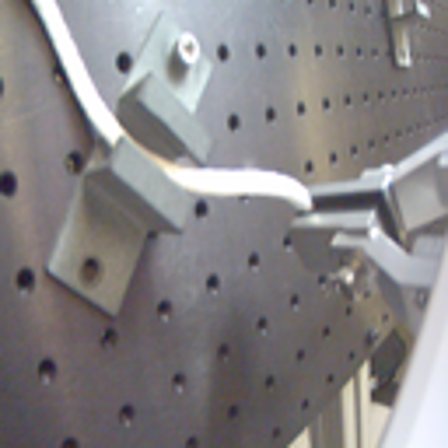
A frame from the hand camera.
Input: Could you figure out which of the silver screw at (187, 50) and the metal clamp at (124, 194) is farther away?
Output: The silver screw is further.
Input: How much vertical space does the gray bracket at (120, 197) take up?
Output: I'd say 2.9 cm.
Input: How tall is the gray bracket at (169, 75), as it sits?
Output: I'd say 2.9 cm.
